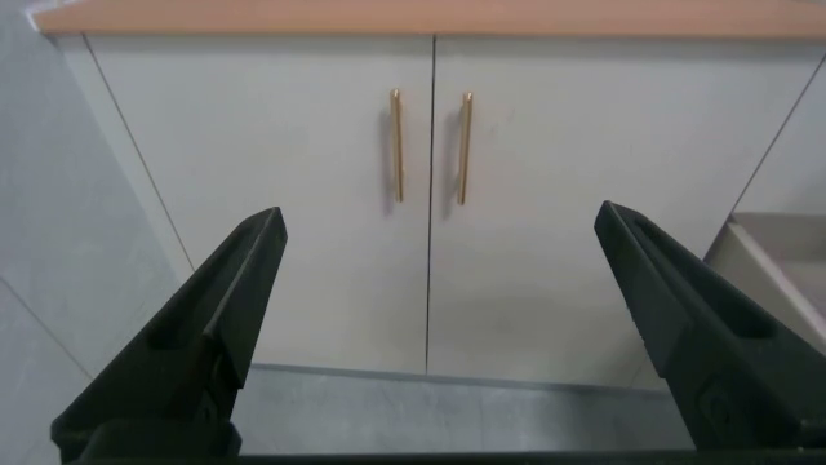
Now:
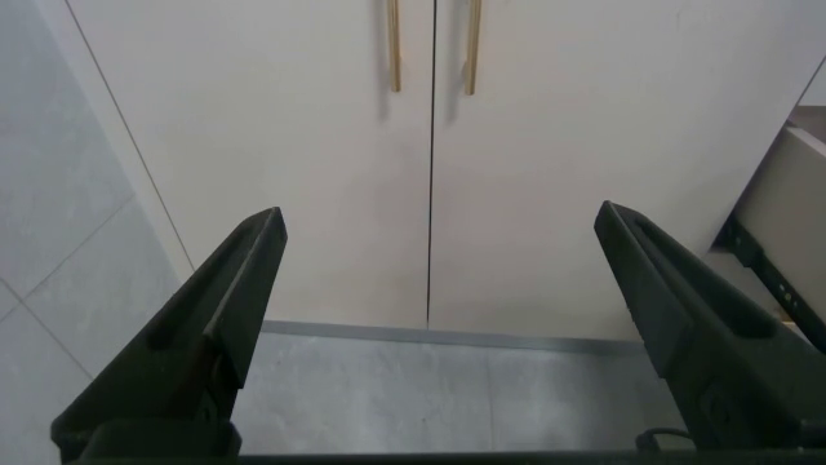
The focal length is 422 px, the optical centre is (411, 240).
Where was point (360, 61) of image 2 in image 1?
[368, 172]
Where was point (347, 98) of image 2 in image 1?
[357, 198]
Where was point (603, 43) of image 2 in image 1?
[573, 163]
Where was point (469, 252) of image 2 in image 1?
[462, 314]
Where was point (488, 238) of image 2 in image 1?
[479, 303]
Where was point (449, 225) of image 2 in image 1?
[445, 293]
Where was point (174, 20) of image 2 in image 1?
[211, 139]
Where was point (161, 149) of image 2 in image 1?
[194, 231]
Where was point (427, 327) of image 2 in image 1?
[426, 372]
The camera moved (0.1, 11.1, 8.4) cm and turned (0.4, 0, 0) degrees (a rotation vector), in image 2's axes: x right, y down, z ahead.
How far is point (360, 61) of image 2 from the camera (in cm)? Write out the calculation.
In image 1: (368, 172)
Lens distortion: small
Corrected for the turn = (368, 172) rotated by (-0.4, 0, 0) degrees = (368, 175)
Shift in y = 175 - 61 = 114 px
Pixels from centre = 175 - 240 = -65 px
Depth = (focal length · move down - pixels from centre · move ahead) / shift = (422 · 11.1 - (-65) · 8.4) / 114 = (4684.2 - (-546)) / 114 = 5230.2 / 114 = 45.9 cm
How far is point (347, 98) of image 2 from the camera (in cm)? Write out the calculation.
In image 1: (357, 198)
Lens distortion: small
Corrected for the turn = (357, 198) rotated by (-0.4, 0, 0) degrees = (357, 201)
Shift in y = 201 - 98 = 103 px
Pixels from centre = 201 - 240 = -39 px
Depth = (focal length · move down - pixels from centre · move ahead) / shift = (422 · 11.1 - (-39) · 8.4) / 103 = (4684.2 - (-327.6)) / 103 = 5011.8 / 103 = 48.7 cm
